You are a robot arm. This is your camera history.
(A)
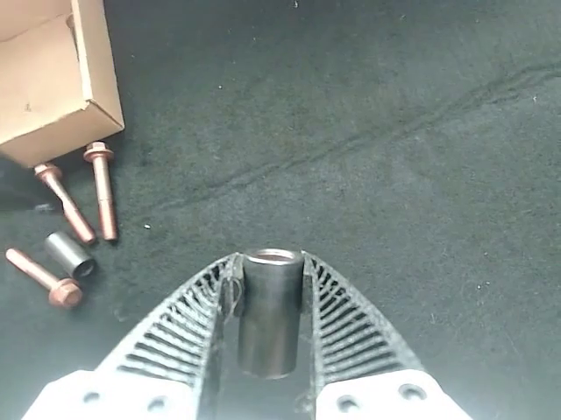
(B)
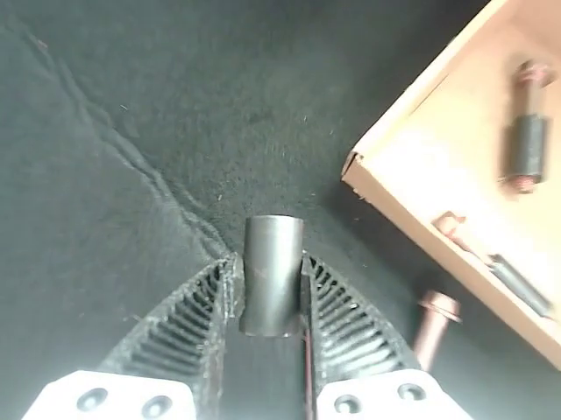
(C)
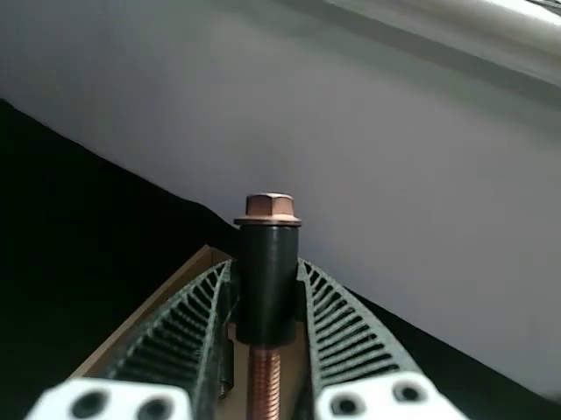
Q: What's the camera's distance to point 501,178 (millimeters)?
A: about 305 mm
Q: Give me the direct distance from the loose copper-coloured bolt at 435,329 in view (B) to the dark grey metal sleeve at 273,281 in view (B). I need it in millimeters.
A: about 127 mm
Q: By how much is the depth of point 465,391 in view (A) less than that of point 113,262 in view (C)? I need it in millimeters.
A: 198 mm
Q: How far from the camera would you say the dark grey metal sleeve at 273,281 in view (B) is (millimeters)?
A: about 125 mm
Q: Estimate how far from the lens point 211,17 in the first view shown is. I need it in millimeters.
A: about 344 mm
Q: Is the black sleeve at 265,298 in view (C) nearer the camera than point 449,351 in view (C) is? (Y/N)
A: Y
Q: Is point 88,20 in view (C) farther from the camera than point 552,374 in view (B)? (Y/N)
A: Y
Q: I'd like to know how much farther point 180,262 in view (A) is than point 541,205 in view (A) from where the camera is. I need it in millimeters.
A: about 49 mm
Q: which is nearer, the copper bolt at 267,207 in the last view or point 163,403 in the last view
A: point 163,403 in the last view
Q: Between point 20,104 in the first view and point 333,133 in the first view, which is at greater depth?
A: point 20,104 in the first view
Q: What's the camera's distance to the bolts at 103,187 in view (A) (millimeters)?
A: about 298 mm
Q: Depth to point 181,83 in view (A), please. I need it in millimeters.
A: about 327 mm
